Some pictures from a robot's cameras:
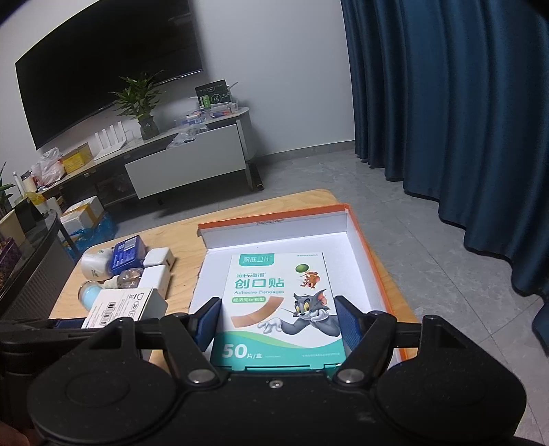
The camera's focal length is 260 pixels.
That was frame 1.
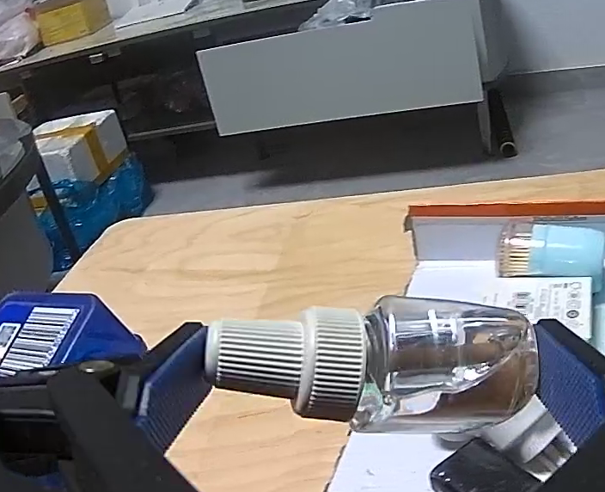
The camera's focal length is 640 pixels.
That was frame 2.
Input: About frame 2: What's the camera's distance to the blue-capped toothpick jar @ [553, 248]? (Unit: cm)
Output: The blue-capped toothpick jar @ [553, 248] sits about 38.2 cm away.
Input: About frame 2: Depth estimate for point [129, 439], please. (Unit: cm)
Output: I'd estimate 7.7 cm.
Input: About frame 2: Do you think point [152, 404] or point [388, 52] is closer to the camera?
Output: The nearer one is point [152, 404].
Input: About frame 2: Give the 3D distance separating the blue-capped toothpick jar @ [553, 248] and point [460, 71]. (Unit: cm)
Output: 93.5 cm or so.
